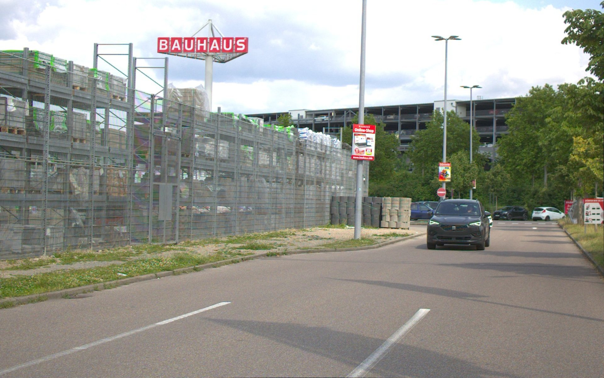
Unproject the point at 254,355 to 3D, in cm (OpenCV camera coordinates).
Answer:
(-44, 164, 1044)

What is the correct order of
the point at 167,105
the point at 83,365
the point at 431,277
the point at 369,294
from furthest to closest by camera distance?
the point at 167,105 > the point at 431,277 > the point at 369,294 > the point at 83,365

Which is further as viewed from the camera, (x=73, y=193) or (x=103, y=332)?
(x=73, y=193)

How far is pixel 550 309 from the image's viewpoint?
613 inches

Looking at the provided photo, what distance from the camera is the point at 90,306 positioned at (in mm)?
15360

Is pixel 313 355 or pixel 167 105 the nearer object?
pixel 313 355

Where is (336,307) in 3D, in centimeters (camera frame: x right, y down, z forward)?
(51, 171, 1525)

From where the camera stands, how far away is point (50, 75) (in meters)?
24.1

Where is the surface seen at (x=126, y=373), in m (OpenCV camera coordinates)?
(-1.50, 1.61, 9.30)

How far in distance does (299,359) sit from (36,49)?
50.0 feet

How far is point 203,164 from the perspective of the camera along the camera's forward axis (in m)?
33.1

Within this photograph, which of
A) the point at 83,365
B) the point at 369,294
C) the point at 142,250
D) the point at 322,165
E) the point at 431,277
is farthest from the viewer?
the point at 322,165

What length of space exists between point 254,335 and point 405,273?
11.1 m

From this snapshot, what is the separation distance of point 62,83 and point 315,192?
25.6 m

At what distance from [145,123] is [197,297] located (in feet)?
40.6

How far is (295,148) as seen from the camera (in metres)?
45.2

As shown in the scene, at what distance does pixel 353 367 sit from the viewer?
9.85 m

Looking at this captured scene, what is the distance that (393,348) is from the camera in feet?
36.6

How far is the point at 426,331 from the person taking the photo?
1264cm

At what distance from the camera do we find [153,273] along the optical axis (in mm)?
20594

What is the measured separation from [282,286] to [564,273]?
302 inches

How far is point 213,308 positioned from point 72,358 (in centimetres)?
489

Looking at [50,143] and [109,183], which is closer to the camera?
[50,143]
